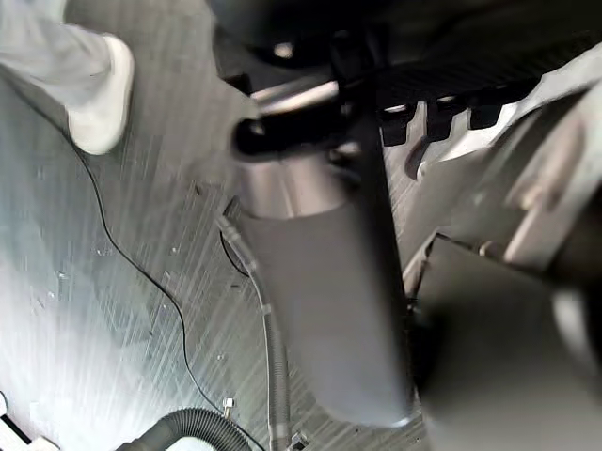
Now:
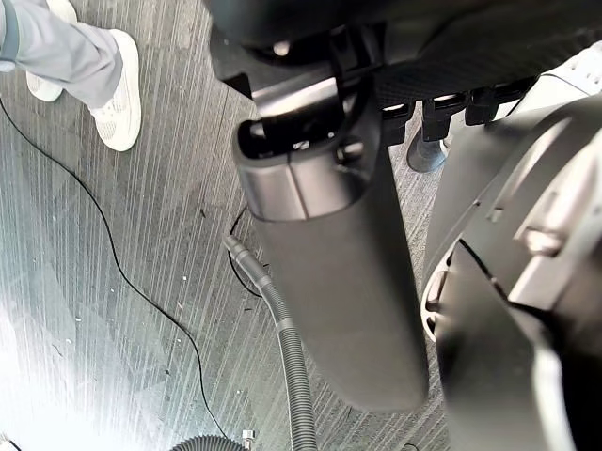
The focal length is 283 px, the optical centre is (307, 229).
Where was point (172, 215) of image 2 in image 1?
[165, 188]
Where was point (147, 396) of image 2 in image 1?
[129, 353]
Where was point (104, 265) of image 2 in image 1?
[92, 228]
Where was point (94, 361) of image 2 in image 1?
[77, 316]
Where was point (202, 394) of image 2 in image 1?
[184, 355]
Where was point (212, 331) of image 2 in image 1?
[197, 301]
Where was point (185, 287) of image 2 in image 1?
[174, 257]
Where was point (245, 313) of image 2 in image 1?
[231, 289]
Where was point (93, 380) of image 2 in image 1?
[75, 333]
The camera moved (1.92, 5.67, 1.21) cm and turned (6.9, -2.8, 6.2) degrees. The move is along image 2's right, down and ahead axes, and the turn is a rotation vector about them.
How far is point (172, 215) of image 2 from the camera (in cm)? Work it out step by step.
Same point in image 1: (165, 188)
Lens distortion: small
Corrected for the turn = (165, 188) rotated by (-6.9, 2.8, -6.2) degrees = (181, 237)
Shift in y = 237 - 215 = 22 px
Pixels from centre = 237 - 229 = 8 px
Depth = (focal length * move down - pixels from centre * move ahead) / shift = (283 * 5.67 - 8 * 1.21) / 22 = (1604.61 - 9.68) / 22 = 1594.93 / 22 = 72.5 cm
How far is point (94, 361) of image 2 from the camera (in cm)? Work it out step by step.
Same point in image 1: (77, 316)
Lens distortion: small
Corrected for the turn = (77, 316) rotated by (-6.9, 2.8, -6.2) degrees = (101, 375)
Shift in y = 375 - 361 = 14 px
Pixels from centre = 375 - 229 = 146 px
Depth = (focal length * move down - pixels from centre * move ahead) / shift = (283 * 5.67 - 146 * 1.21) / 14 = (1604.61 - 176.66) / 14 = 1427.95 / 14 = 102.0 cm
